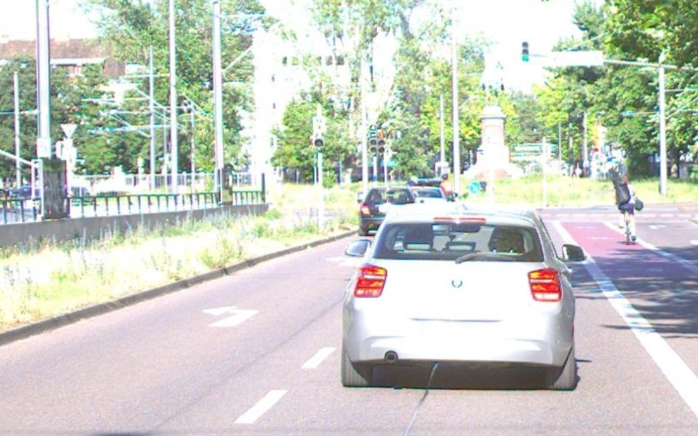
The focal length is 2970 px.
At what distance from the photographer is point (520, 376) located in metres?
21.5

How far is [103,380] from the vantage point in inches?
954

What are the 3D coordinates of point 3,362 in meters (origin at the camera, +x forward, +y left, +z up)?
(26.29, 3.03, -1.26)

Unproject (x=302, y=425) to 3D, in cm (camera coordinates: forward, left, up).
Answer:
(1982, 31, -137)

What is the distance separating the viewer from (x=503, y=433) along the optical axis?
19.3m

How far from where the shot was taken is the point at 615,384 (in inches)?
973

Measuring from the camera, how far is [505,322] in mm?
21357

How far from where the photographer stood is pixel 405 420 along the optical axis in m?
20.6

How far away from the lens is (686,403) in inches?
883

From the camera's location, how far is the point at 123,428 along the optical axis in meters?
19.5

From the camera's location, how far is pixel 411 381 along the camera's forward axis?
22019 millimetres

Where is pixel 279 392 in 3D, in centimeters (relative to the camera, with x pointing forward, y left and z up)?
(2330, 54, -135)
